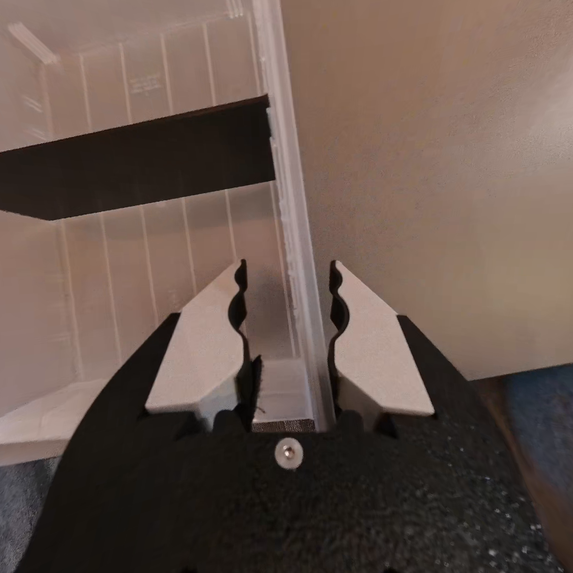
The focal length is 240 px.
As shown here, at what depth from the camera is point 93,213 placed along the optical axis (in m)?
0.191

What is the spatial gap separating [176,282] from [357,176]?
0.156 metres

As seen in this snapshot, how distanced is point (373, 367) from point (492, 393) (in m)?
0.190

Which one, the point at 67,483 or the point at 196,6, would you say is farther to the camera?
the point at 196,6

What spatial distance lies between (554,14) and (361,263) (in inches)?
8.05

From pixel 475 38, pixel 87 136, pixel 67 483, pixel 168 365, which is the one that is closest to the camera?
pixel 67 483

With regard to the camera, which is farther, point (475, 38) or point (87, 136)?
point (475, 38)

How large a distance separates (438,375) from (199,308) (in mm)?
84

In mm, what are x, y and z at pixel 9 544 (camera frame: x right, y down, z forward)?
(-1167, 1087, 1012)

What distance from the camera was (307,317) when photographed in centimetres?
8.9

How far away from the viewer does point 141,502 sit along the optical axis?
0.141 feet

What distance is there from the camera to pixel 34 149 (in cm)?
11.4

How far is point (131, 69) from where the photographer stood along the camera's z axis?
19.0cm

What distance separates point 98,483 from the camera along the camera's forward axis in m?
0.048

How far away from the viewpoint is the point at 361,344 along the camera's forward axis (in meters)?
0.080

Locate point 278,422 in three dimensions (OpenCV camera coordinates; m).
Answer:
(-0.006, 0.096, 0.171)

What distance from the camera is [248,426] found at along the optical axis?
0.147 m

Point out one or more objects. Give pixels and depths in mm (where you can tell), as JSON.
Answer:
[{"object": "clear plastic bin", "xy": [291, 198]}, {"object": "black divider", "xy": [136, 158], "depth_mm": 131}]
